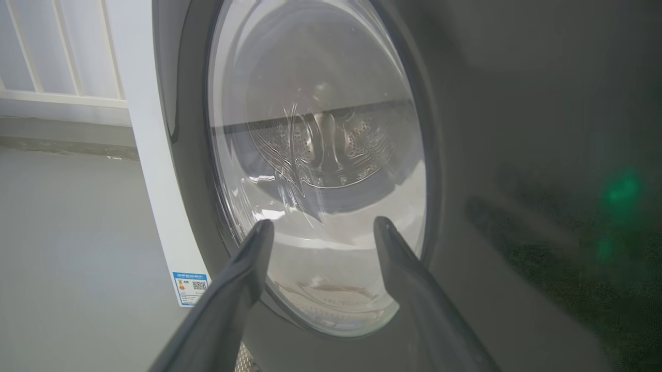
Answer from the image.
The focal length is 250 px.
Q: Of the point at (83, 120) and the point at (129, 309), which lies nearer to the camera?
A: the point at (129, 309)
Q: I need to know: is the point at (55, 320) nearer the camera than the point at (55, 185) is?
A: yes
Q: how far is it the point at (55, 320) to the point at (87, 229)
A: 31.6 cm
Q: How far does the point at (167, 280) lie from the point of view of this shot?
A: 63.5 cm
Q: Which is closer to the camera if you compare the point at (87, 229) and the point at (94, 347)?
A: the point at (94, 347)
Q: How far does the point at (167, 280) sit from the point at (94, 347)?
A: 18.4 cm
